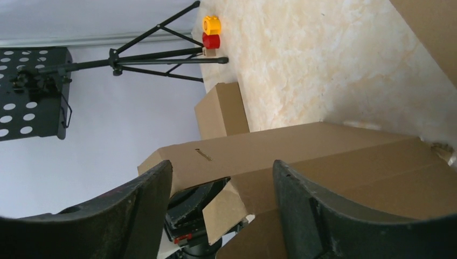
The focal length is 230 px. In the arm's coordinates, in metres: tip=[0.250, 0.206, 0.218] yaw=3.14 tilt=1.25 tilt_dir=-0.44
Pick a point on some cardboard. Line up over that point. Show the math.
Cardboard: pixel (429, 15)
Where the gripper would land: (429, 120)
Gap right in the image: about -0.009 m
Gap up in the image: about 0.086 m
Image right, in the arm's axes = (cos(yaw), sin(yaw)) = (cos(3.14), sin(3.14)) = (-1.000, 0.002)
Image up, in the arm's axes = (-sin(yaw), cos(yaw)) = (-0.002, -1.000)
Move = gap right * image right + gap up * image up = -0.009 * (-1.000, 0.002) + 0.086 * (-0.002, -1.000) = (0.009, -0.086) m
Target = tip + move = (0.250, 0.206) + (0.009, -0.086) = (0.259, 0.120) m
Distance to move = sqrt(0.009^2 + (-0.086)^2) = 0.086 m
Lined up already (within 0.02 m)? 0.086 >= 0.02, so no
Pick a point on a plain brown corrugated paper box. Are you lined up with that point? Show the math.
Plain brown corrugated paper box: pixel (376, 167)
Where the gripper would land: (429, 120)
Gap right in the image: about 0.019 m, ignoring height (the point only appears left of the landing spot because of the viewpoint)
Gap up in the image: about -0.020 m
Image right, in the arm's axes = (cos(yaw), sin(yaw)) = (cos(3.14), sin(3.14)) = (-1.000, 0.002)
Image up, in the arm's axes = (-sin(yaw), cos(yaw)) = (-0.002, -1.000)
Move = gap right * image right + gap up * image up = 0.019 * (-1.000, 0.002) + (-0.020) * (-0.002, -1.000) = (-0.019, 0.020) m
Target = tip + move = (0.250, 0.206) + (-0.019, 0.020) = (0.231, 0.226) m
Distance to move = sqrt((-0.019)^2 + 0.020^2) = 0.028 m
Lined up (within 0.02 m)? 0.028 >= 0.02, so no
